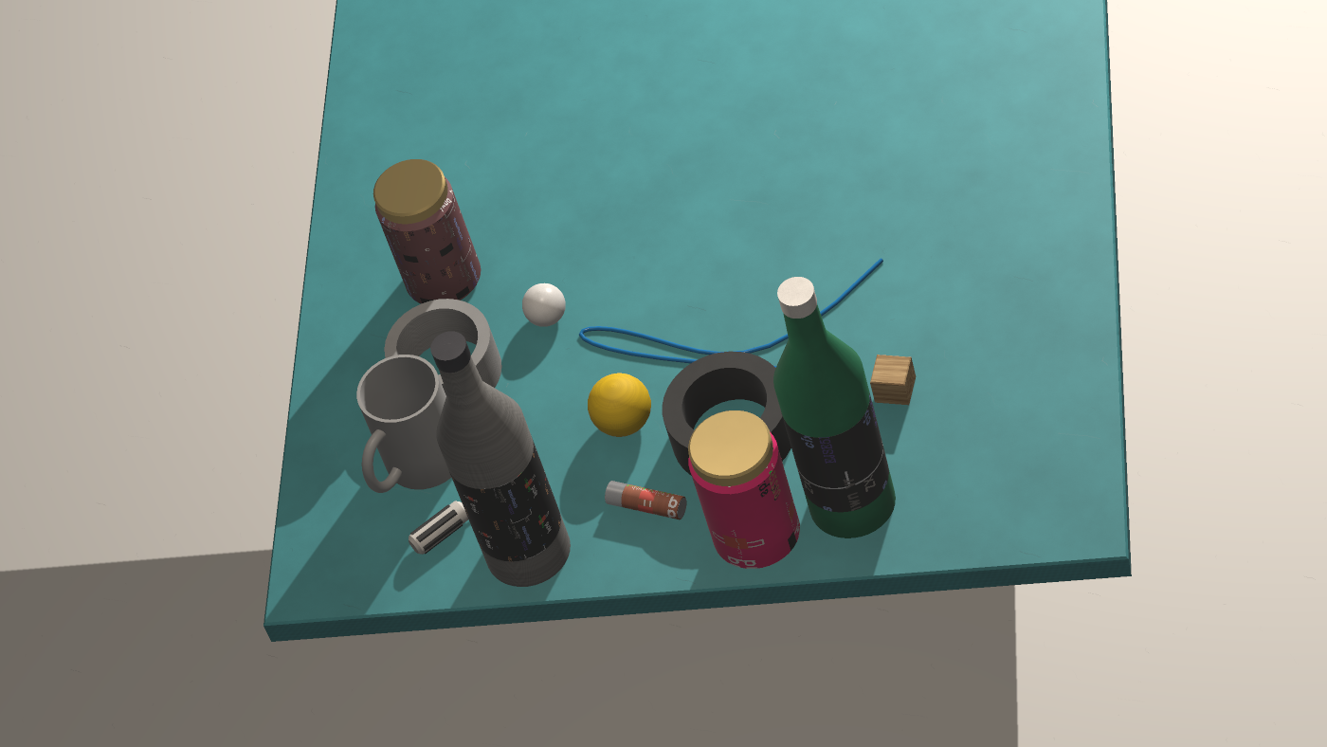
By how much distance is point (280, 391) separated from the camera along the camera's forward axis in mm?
4596

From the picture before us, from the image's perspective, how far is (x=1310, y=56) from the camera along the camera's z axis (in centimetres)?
459.9

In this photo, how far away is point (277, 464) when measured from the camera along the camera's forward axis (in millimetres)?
4530

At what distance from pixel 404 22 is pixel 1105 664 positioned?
102.3 centimetres

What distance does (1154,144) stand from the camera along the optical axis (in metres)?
4.565

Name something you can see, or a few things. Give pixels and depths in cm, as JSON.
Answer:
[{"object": "mug", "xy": [403, 423], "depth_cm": 342.1}, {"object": "bottle", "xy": [830, 421], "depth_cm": 324.4}]

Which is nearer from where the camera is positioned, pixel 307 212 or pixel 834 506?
pixel 834 506

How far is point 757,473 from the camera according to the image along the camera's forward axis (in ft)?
10.755

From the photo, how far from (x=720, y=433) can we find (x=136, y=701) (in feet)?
4.213

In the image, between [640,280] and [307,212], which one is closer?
[640,280]

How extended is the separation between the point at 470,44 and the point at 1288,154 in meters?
1.152

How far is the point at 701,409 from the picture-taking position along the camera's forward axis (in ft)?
11.430

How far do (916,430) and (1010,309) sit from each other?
15.2 centimetres

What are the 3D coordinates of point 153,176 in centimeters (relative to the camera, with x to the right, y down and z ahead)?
(-63.2, -24.4, 484.0)

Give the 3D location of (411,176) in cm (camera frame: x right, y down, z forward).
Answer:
(-22.8, -17.8, 354.0)

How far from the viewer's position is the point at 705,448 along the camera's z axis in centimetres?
329.1

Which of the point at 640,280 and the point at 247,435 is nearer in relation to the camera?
the point at 640,280

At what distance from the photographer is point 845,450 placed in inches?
129.10
